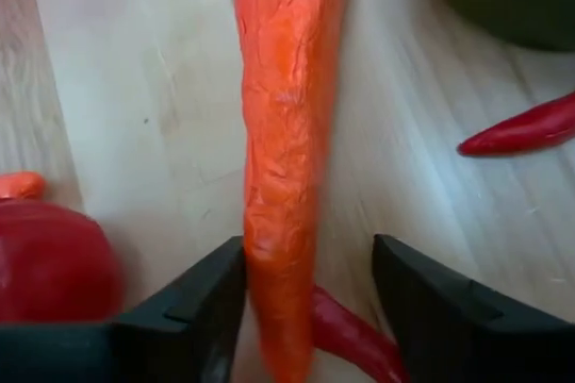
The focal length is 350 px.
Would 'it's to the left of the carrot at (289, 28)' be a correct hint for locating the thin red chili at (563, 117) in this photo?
no
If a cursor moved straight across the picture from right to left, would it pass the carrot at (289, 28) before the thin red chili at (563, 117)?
no
